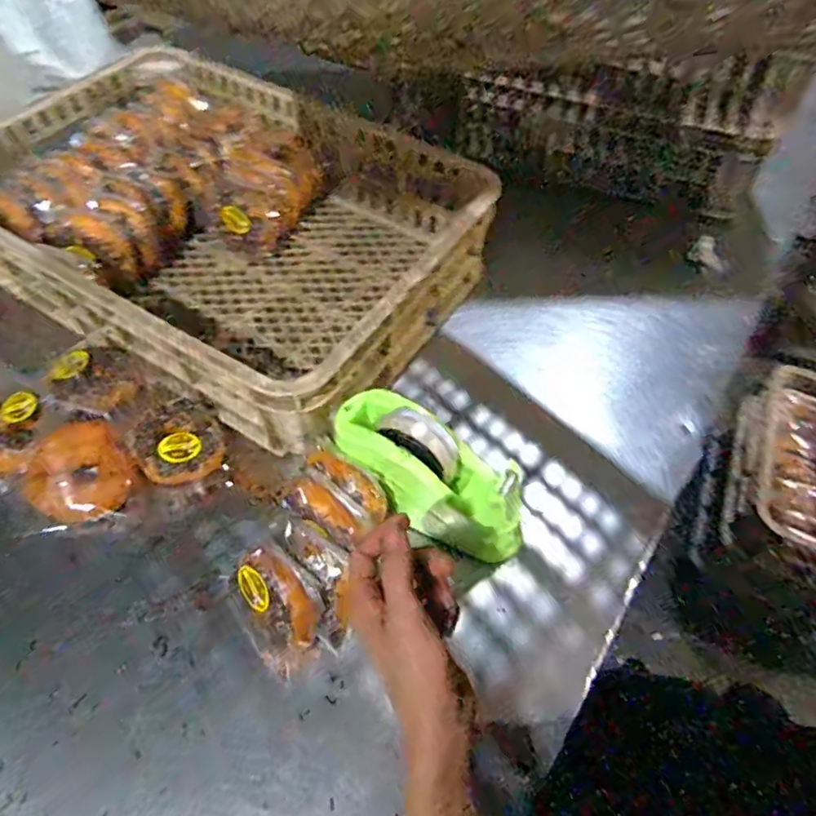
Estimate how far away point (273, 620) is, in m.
0.478
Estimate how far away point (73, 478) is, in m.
0.595
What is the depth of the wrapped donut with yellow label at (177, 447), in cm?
63.3
